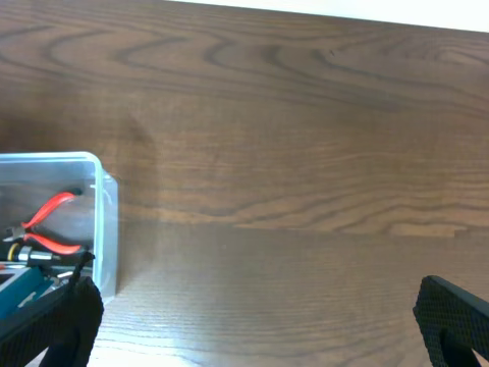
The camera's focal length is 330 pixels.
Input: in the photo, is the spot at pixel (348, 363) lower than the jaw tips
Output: yes
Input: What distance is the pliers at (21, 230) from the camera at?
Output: ~0.425m
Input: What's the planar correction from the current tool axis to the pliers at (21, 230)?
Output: 0.306m left and 0.163m down
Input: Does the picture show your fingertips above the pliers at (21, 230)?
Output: no
